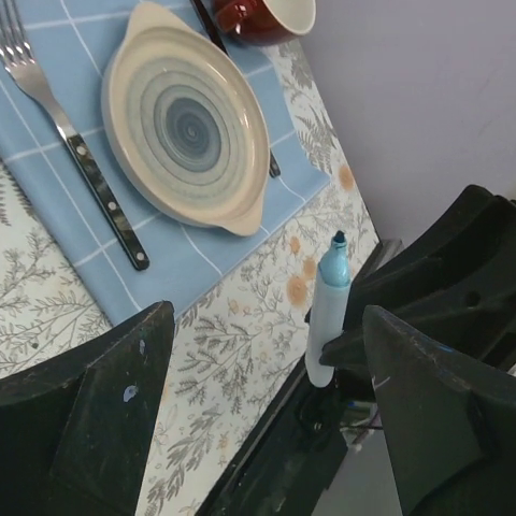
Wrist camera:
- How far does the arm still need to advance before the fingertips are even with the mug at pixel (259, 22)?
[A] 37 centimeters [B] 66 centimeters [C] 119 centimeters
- A
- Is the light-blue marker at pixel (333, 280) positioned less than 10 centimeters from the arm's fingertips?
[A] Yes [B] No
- A
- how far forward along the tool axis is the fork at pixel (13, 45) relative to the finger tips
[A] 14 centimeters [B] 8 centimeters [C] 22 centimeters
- C
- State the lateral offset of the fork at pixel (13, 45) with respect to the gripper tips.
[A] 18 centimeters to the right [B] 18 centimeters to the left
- B
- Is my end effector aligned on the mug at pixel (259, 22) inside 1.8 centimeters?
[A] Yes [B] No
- B
